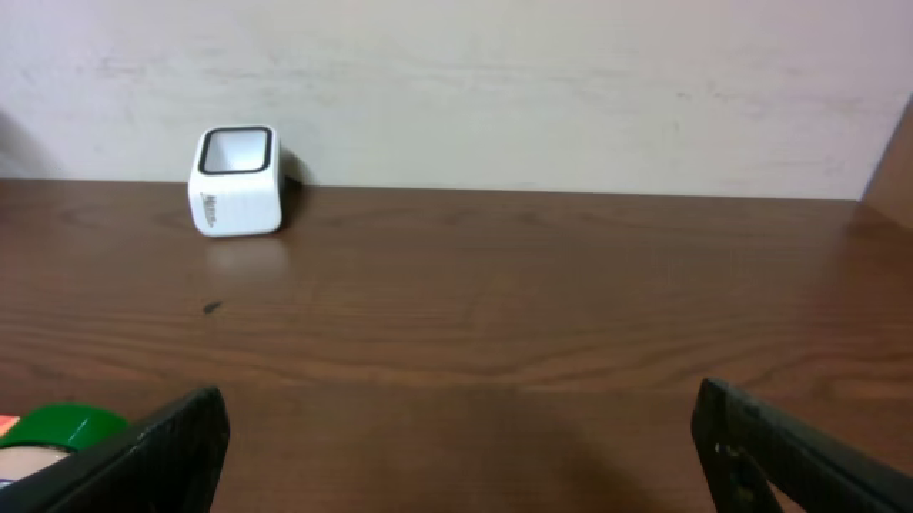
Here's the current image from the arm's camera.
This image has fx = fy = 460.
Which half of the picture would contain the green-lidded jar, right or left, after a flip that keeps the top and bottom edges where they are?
right
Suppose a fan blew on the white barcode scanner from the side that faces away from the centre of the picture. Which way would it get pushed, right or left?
right
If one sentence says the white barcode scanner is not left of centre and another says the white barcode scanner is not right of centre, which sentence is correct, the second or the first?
the second
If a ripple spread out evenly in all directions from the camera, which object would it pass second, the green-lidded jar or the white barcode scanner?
the white barcode scanner
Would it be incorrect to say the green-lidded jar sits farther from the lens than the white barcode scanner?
yes
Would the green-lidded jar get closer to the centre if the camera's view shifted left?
yes
